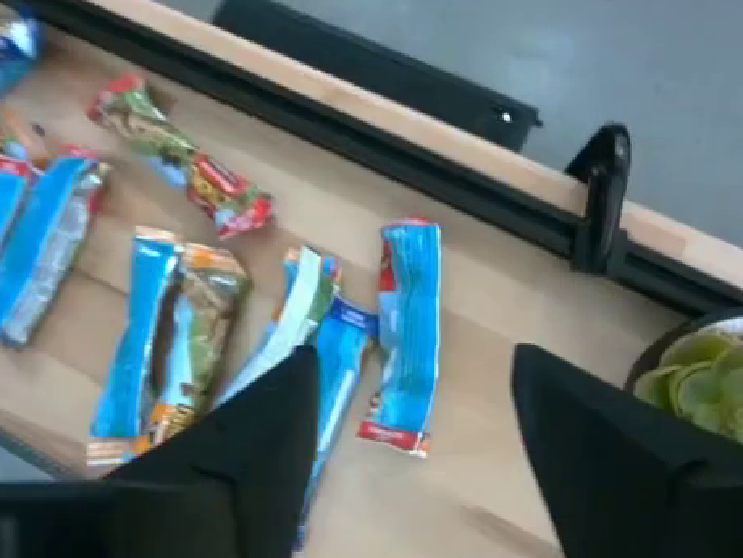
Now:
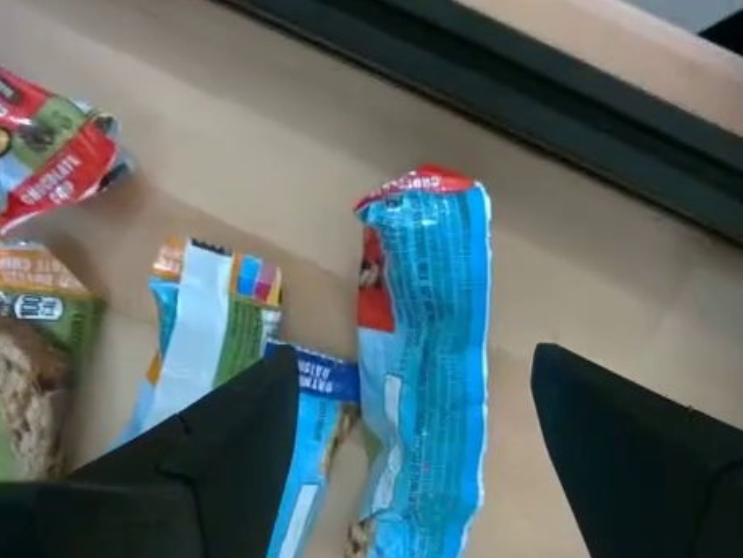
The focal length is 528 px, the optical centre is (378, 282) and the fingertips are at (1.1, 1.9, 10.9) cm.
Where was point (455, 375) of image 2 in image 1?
[423, 307]
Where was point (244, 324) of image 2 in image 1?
[324, 288]
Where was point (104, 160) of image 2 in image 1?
[265, 212]
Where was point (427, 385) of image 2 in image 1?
[409, 314]
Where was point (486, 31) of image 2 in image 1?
[439, 160]
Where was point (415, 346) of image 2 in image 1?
[405, 293]
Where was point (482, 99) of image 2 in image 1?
[435, 187]
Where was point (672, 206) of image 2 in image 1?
[526, 235]
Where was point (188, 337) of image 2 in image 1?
[298, 294]
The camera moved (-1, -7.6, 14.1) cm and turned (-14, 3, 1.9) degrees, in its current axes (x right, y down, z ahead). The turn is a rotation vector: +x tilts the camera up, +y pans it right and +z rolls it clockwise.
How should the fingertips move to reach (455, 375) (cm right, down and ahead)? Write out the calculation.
In image 1: (423, 307)
Lens distortion: small
With the camera's turn undone = (423, 307) rotated by (14, -3, -1.9) degrees = (394, 176)
Shift in y = 176 - 375 = -199 px
Pixels from centre = 176 - 282 = -106 px
Depth = (focal length × move down - pixels from centre × move ahead) / shift = (528 × (-7.6) - (-106) × 14.1) / (-199) = (-4012.8 - (-1494.6)) / (-199) = -2518.2 / (-199) = 12.7 cm
Right of the camera = (x - centre x) × depth / focal length = (455 - 378) × 12.7 / 528 = 1.9 cm
Down from the camera = (y - centre y) × depth / focal length = (375 - 282) × 12.7 / 528 = 2.2 cm
From the fingertips = (right, down, depth) - fingertips = (1.9, 2.2, 12.7) - (1.1, 1.9, 10.9) = (0.8, 0.3, 1.8) cm
Would the fingertips close on that exact spot? no
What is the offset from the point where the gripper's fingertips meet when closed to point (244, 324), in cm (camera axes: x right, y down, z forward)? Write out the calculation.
In image 1: (324, 288)
Lens distortion: small
With the camera's turn undone = (324, 288) rotated by (14, -3, -1.9) degrees = (292, 159)
Shift in y = 159 - 324 = -165 px
Pixels from centre = 159 - 282 = -123 px
Depth = (focal length × move down - pixels from centre × move ahead) / shift = (528 × (-7.6) - (-123) × 14.1) / (-165) = (-4012.8 - (-1734.3)) / (-165) = -2278.5 / (-165) = 13.8 cm
Right of the camera = (x - centre x) × depth / focal length = (244 - 378) × 13.8 / 528 = -3.5 cm
Down from the camera = (y - centre y) × depth / focal length = (324 - 282) × 13.8 / 528 = 1.1 cm
From the fingertips = (right, down, depth) - fingertips = (-3.5, 1.1, 13.8) - (1.1, 1.9, 10.9) = (-4.6, -0.8, 2.9) cm
Would the fingertips close on that exact spot? no
